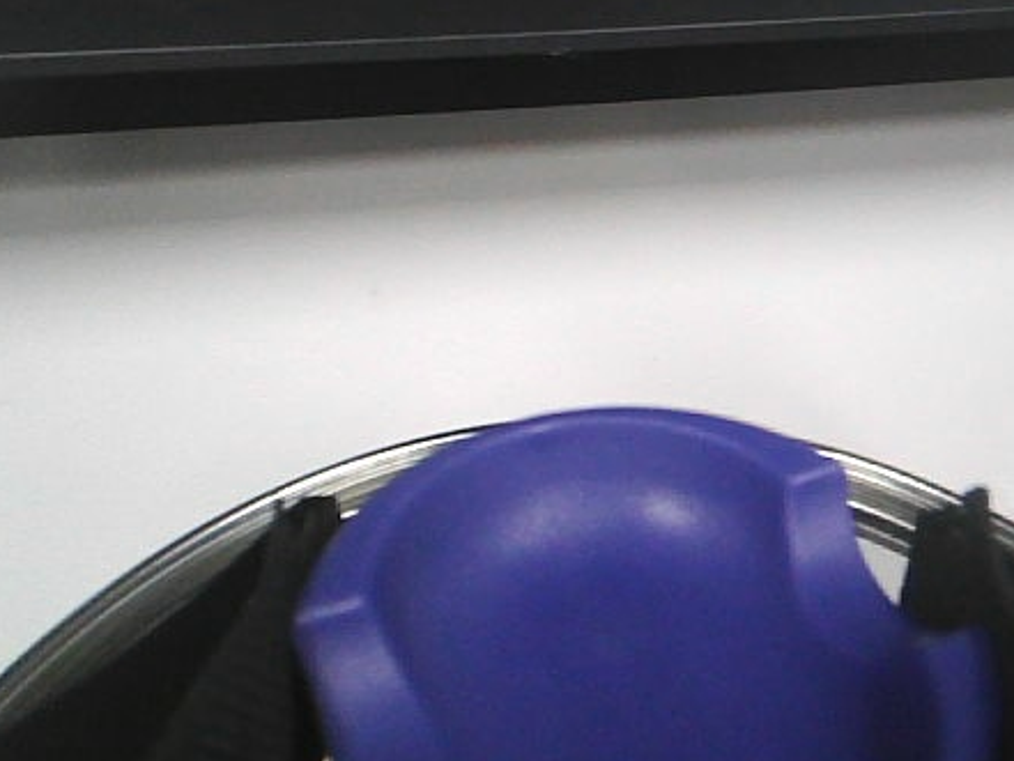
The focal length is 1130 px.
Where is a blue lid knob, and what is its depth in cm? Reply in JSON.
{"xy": [635, 637], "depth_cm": 10.2}
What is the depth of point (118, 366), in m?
0.39
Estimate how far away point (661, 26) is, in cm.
33.3
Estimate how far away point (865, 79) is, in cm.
35.6
